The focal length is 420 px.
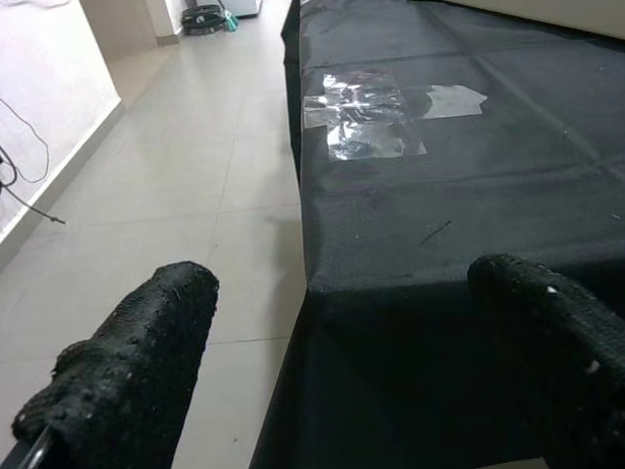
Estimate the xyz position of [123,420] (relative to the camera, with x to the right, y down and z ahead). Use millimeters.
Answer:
(-27, 26, 59)

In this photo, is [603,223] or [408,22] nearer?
[603,223]

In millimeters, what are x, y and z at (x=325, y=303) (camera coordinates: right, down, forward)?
(6, 31, 186)

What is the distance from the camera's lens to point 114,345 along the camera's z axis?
0.064m

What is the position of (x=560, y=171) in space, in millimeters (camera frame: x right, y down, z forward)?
(140, -36, 232)

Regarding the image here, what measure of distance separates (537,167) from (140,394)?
0.243 m

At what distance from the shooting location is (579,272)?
18.2cm

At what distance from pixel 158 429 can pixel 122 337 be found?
0.016 metres

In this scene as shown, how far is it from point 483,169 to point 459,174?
1.5 centimetres

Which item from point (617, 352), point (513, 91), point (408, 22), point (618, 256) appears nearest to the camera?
point (617, 352)

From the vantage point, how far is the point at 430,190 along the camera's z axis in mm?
233

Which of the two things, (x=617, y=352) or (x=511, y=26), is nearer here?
(x=617, y=352)

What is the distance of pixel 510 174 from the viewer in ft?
0.773

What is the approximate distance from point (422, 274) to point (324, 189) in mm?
86

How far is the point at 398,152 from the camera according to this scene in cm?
27.0

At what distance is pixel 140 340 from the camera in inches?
2.61

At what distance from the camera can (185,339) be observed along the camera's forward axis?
8.0 cm

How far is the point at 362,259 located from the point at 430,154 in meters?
0.104

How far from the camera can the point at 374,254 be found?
0.656ft

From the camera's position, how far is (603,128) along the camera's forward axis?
0.852ft

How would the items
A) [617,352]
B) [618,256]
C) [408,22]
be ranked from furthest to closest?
[408,22] > [618,256] > [617,352]

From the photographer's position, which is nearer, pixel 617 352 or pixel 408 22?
pixel 617 352

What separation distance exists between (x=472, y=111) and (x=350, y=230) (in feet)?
0.510
